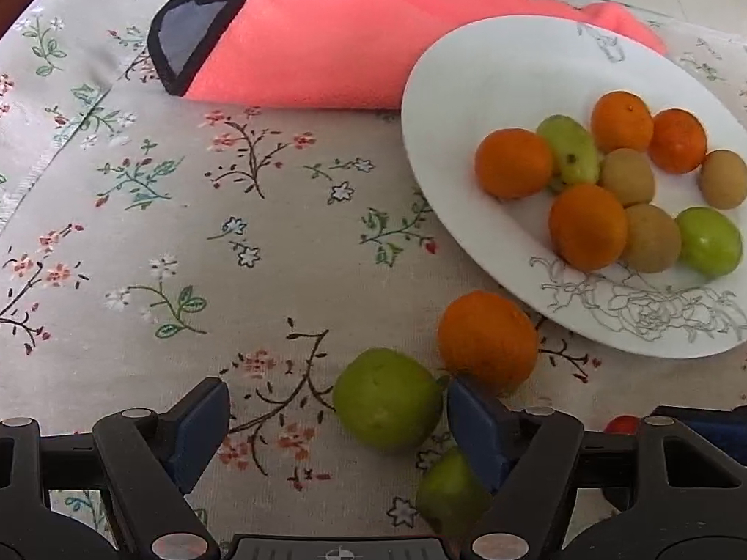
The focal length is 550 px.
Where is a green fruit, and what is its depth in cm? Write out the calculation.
Location: (387, 399)
Endpoints: (343, 369), (431, 432)
Span in the image = √((431 - 343)² + (432 - 369)²) = 108 px
Real span ≈ 3.3 cm
Distance = focal length · real span / span in the image = 550 · 3.3 / 108 = 16.8 cm
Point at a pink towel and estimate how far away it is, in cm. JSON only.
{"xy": [306, 31], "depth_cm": 25.1}
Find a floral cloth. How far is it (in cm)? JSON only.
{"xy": [184, 240], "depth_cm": 21.0}
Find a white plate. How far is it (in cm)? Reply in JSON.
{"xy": [501, 72], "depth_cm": 26.0}
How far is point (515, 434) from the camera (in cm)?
10.3
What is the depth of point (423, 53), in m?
0.250
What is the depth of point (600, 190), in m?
0.187
